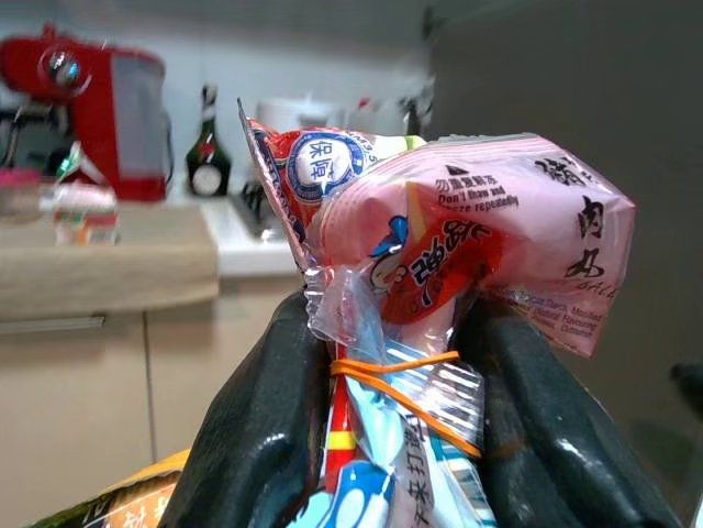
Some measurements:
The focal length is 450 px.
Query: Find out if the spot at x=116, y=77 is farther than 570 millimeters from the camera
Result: yes
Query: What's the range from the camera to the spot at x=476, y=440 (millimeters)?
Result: ~64 millimeters
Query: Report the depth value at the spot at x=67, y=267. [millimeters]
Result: ~519 millimeters
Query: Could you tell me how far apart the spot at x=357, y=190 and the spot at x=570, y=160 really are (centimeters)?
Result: ~3.9 centimeters
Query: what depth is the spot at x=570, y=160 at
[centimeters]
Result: ~7.8 centimeters
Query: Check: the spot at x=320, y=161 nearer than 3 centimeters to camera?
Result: no
